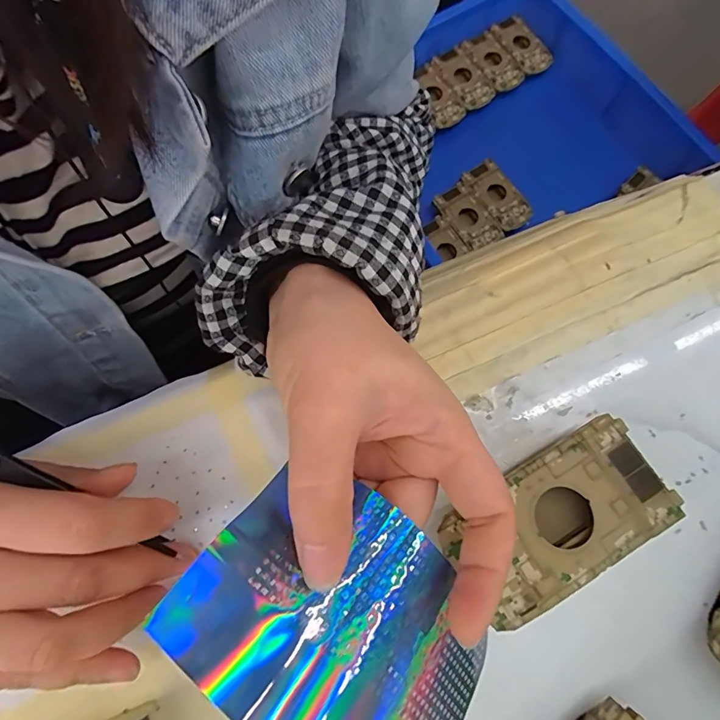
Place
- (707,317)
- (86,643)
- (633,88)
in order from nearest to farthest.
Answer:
(86,643), (707,317), (633,88)

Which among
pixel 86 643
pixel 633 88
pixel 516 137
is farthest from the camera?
pixel 516 137

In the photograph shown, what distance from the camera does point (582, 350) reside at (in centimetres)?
23.3

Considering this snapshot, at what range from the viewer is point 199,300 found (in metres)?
0.204

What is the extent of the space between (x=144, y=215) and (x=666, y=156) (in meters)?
0.611

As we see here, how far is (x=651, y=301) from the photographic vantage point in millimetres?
238

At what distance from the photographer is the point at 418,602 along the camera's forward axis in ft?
0.507

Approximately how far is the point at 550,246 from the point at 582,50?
51.7cm

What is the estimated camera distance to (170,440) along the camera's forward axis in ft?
0.732

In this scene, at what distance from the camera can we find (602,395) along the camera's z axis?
0.744 feet

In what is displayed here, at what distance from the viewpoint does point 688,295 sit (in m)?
0.240

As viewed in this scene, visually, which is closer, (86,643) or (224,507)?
(86,643)

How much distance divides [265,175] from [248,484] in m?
0.144

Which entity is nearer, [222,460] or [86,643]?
[86,643]

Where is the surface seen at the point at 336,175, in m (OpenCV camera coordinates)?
(-0.012, -0.090, 0.220)

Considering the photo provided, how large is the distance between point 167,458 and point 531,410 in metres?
0.182

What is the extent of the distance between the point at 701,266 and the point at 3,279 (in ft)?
1.158

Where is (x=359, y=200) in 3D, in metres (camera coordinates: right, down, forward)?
(0.000, -0.070, 0.198)

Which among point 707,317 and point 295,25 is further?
point 707,317

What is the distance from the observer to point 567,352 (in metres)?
0.233

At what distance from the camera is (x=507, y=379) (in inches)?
9.09

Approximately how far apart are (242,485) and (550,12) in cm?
72.3

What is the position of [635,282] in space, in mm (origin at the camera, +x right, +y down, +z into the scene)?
(146, -41, 238)
